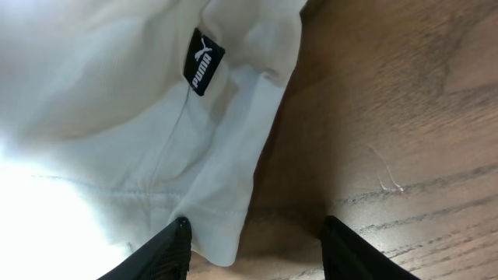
Operator: The small dark label — how much sideways and how much up or down to line up (millimetres)?
Robot: left: 13, up: 62
Operator: Measured only along the gripper's pointing direction, how far away from the fingertips is the small dark label (millimetres)? Leave out the unit.
Robot: 9
Operator: To aim the TCP right at the white garment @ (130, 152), is that up or down in the image?
Robot: up
Operator: For alignment with the white garment, what lateral step should the arm take (millimetres)?
Robot: left: 43
